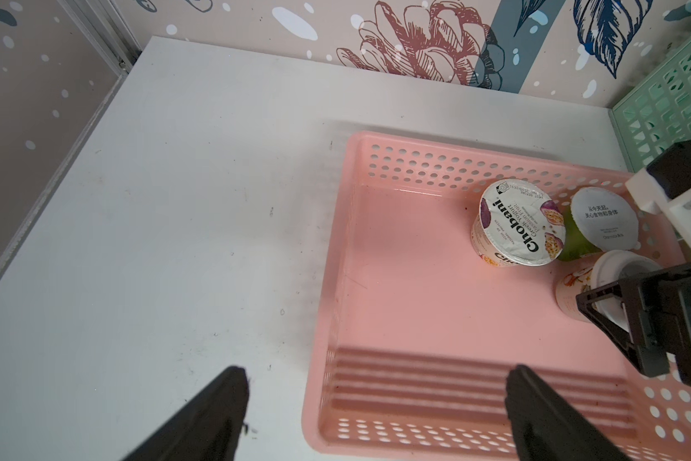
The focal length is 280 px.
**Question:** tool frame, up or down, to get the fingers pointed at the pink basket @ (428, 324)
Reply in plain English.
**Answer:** For pointing at the pink basket @ (428, 324), the required vertical shift in the gripper frame is down.

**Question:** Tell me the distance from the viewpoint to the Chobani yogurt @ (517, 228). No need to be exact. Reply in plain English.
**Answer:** I'd estimate 12 inches.

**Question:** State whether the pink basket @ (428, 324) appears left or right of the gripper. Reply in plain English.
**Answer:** The answer is right.

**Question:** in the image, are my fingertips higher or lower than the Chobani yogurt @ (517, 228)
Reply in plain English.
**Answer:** The fingertips are lower in the image.

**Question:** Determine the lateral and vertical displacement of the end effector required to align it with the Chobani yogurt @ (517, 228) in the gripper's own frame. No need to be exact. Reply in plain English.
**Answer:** In the gripper frame, pointing the fingers straight at the Chobani yogurt @ (517, 228) calls for a shift of 6 inches to the right and 2 inches down.

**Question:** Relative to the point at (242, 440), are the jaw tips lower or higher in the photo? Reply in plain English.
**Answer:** In the photo, the jaw tips appear higher than the point at (242, 440).

